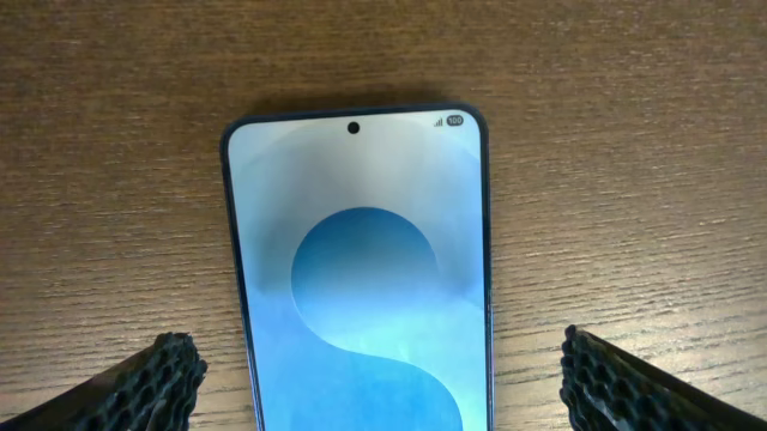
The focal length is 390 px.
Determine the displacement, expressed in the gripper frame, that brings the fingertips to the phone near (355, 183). 0.8 cm to the left, then 3.1 cm up, then 3.5 cm forward
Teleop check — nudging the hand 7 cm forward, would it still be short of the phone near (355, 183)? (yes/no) no
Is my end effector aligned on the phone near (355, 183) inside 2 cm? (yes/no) no
